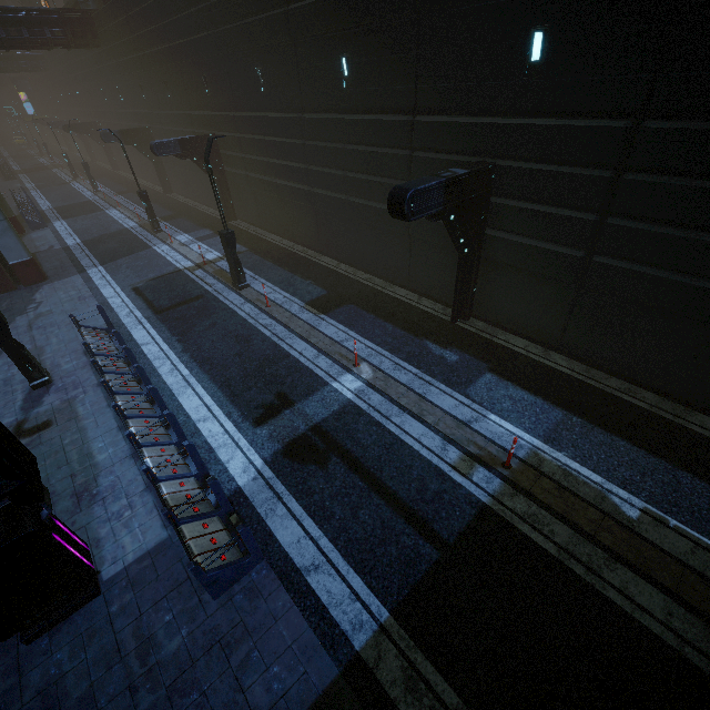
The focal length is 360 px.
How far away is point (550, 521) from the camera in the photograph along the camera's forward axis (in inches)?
270

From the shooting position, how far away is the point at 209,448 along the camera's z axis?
28.7 feet

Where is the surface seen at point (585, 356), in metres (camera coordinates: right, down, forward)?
(6.73, 0.05, 10.38)

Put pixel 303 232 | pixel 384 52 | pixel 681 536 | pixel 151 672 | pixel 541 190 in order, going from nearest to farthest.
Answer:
pixel 151 672 < pixel 681 536 < pixel 541 190 < pixel 384 52 < pixel 303 232

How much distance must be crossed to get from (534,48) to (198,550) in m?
12.4

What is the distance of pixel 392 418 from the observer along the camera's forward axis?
9.16m

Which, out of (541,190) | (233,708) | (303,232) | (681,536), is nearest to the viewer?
(233,708)

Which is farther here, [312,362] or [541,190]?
[312,362]

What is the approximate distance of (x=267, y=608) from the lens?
6012 millimetres

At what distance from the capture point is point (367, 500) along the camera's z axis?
7.43 metres

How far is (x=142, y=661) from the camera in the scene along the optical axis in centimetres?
555

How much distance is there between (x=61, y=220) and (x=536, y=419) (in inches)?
1320

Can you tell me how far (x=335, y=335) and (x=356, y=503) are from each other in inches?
245

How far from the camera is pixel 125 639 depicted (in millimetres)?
5789

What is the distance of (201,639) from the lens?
225 inches

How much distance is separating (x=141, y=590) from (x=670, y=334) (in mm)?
12558

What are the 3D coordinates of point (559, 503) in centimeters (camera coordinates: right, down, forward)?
(410, 297, 712)

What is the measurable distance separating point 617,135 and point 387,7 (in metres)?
7.29

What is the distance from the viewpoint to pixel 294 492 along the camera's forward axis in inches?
303

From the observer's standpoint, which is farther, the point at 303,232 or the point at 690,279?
the point at 303,232

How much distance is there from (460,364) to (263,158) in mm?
14985

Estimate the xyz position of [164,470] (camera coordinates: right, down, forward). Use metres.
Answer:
(-4.06, 2.47, 7.58)
